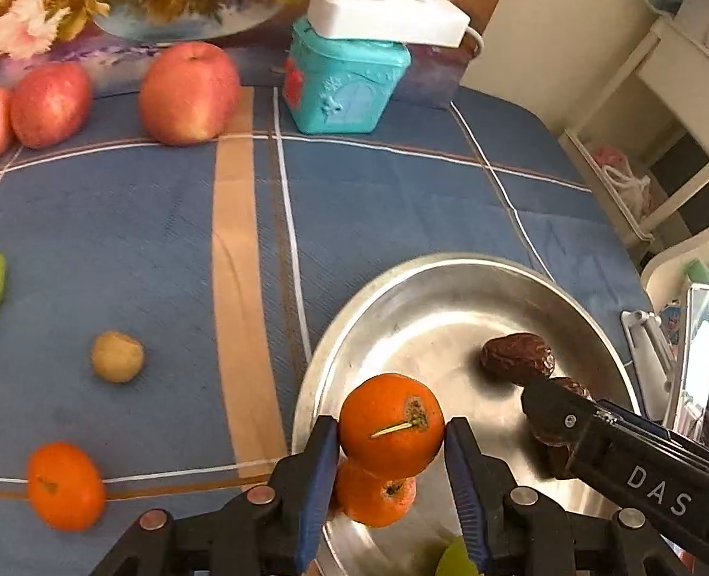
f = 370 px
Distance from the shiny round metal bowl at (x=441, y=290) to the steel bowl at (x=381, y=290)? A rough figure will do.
5 centimeters
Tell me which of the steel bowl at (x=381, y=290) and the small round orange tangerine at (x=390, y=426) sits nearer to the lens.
the small round orange tangerine
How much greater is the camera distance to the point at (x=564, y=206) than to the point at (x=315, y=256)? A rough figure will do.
13 centimeters
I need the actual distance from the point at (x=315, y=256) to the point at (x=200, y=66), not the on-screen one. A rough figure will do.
15 centimeters
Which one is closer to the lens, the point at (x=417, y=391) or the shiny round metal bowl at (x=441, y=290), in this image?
the point at (x=417, y=391)
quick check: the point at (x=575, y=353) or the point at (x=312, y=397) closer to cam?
the point at (x=312, y=397)
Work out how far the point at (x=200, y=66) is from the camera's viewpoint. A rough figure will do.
20 centimeters
